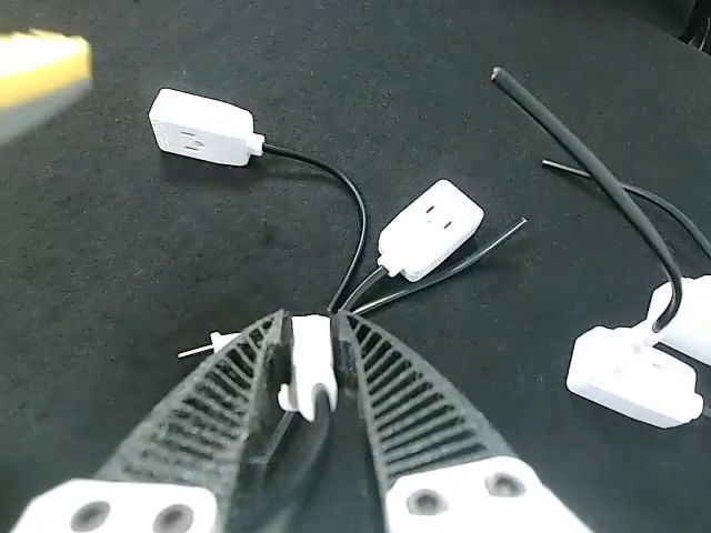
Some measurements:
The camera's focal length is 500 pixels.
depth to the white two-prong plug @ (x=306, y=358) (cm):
12.8
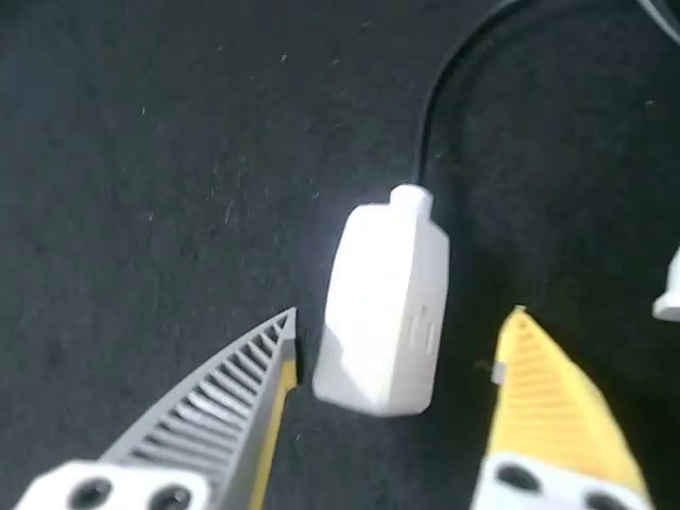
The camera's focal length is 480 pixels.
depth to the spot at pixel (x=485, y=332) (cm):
13.1
